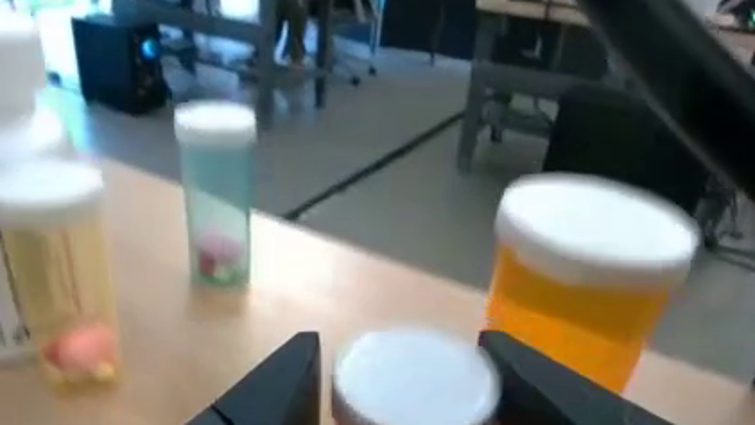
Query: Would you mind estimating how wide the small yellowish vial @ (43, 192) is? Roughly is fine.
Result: I'd put it at 2 cm.
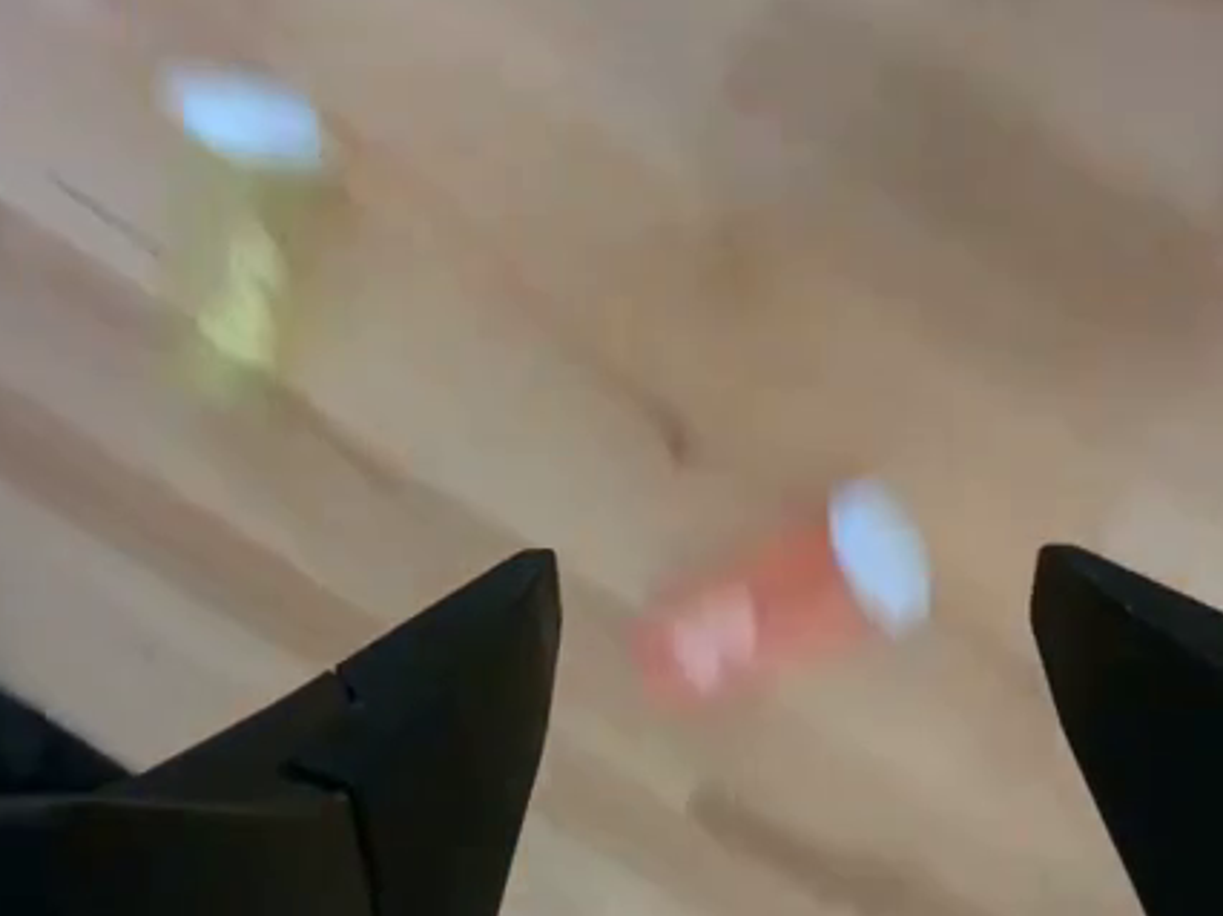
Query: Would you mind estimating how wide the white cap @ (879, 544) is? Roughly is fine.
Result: I'd put it at 2 cm.
